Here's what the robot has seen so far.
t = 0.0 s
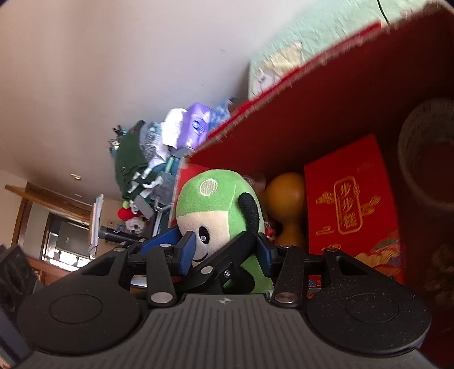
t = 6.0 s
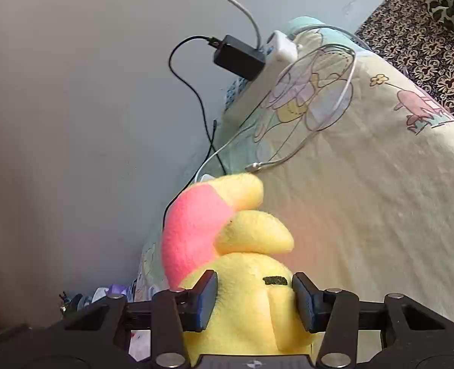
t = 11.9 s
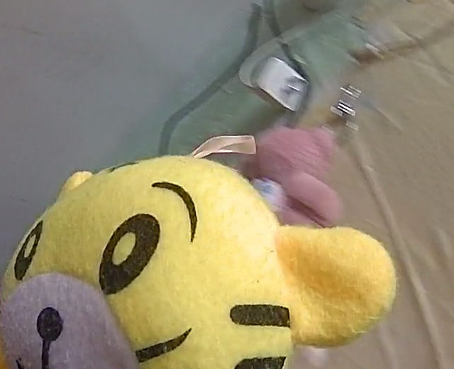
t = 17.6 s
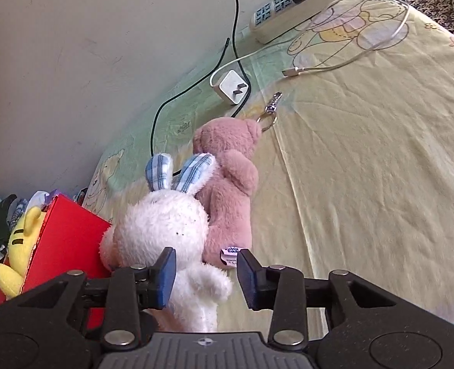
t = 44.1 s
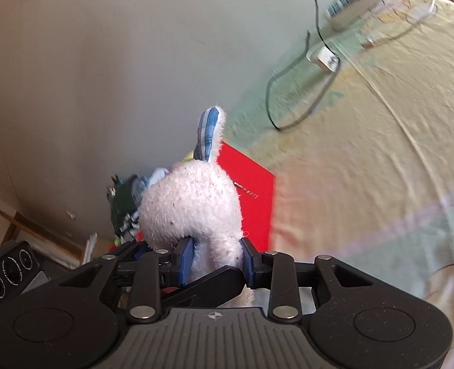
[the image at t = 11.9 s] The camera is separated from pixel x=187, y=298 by 11.3 cm.
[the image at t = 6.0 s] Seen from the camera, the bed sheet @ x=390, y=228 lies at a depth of 14.6 cm.
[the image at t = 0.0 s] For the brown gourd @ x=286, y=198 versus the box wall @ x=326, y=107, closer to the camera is the box wall.
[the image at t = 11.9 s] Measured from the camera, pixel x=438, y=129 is 33.0 cm away.
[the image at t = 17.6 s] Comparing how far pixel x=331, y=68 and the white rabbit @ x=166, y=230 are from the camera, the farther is pixel x=331, y=68.
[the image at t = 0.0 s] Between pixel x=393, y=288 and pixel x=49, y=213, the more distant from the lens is pixel x=49, y=213.
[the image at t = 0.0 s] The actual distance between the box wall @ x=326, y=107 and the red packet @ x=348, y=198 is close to 7.3 cm.
